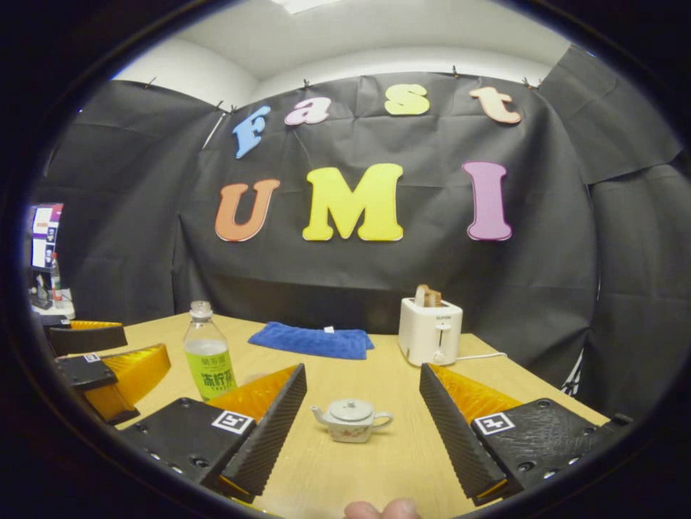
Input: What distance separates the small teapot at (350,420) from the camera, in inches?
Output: approximately 8.7 in
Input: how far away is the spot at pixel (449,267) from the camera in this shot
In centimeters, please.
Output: approximately 71.0 cm
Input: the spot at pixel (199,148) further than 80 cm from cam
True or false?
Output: true
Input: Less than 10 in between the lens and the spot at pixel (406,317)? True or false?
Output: false
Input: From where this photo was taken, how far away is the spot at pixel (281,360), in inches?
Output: approximately 20.8 in
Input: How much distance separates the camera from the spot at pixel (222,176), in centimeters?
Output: approximately 106.4 cm
